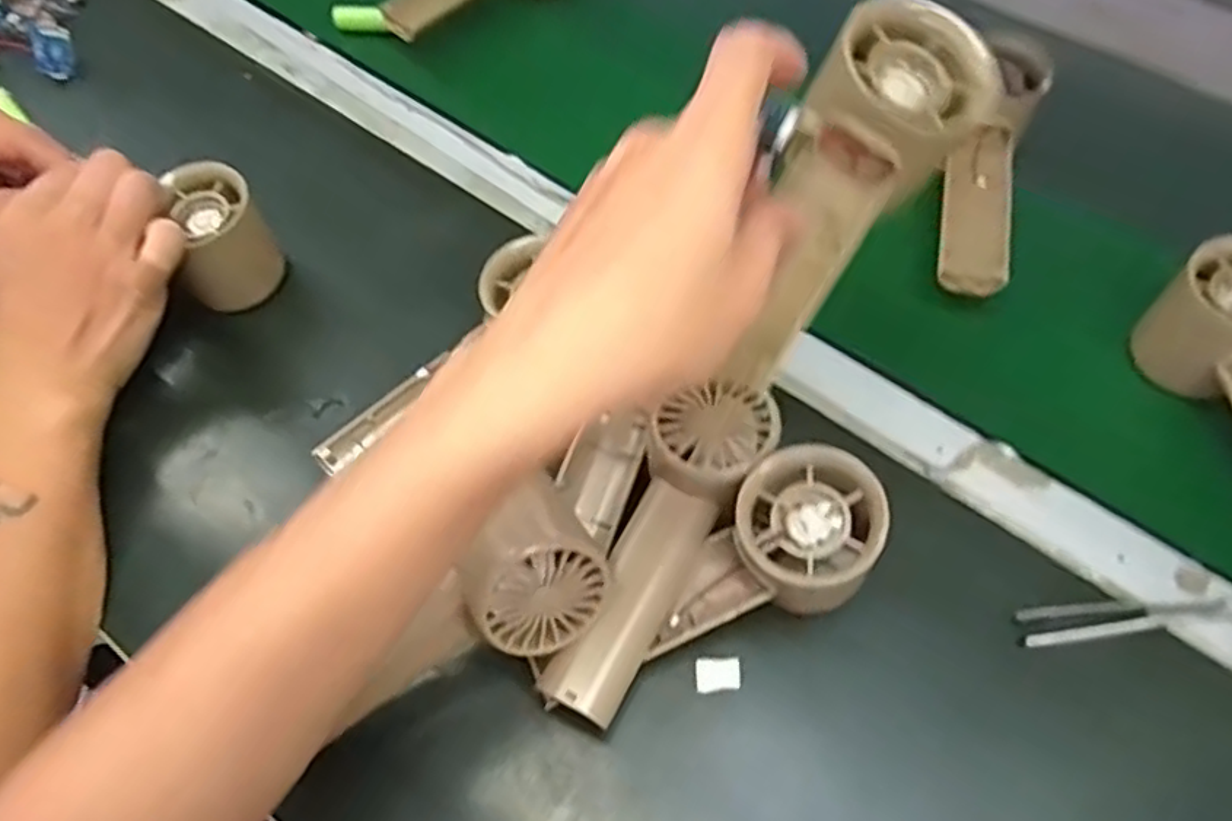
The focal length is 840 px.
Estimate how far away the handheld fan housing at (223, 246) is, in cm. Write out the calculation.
Edge pixels: (180, 165), (254, 308)
Physical size ≈ 8.8 cm
Size in pixels = √((254 - 180)² + (308 - 165)²) = 161 px
Distance = focal length × physical size / size in pixels = 840 × 8.8 / 161 = 45.9 cm
